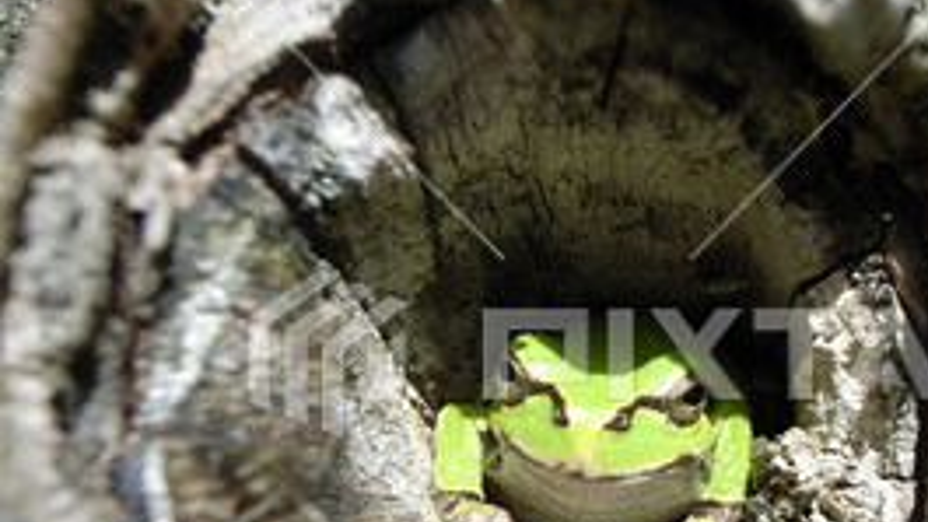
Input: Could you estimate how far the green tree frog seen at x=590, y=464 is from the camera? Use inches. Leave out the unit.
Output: 4.3
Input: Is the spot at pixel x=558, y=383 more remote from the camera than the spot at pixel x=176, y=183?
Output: Yes.
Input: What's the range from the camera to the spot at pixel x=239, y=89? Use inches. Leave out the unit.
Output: 3.1
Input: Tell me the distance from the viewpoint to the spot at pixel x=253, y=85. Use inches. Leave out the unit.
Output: 3.1
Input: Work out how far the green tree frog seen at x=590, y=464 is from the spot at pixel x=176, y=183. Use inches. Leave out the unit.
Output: 1.6
